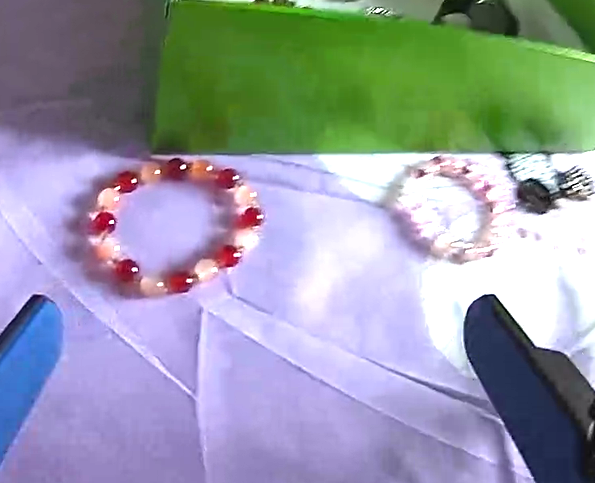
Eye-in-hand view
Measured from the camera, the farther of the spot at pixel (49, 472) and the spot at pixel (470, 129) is the spot at pixel (470, 129).
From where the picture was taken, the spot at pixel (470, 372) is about 181 millimeters away.
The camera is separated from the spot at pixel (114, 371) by 143 millimeters.
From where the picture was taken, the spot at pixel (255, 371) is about 158 millimeters away.
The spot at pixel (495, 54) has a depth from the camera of 171 millimeters.
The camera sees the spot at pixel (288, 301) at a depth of 173 millimeters.
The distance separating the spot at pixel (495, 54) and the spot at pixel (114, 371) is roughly 177 millimeters.
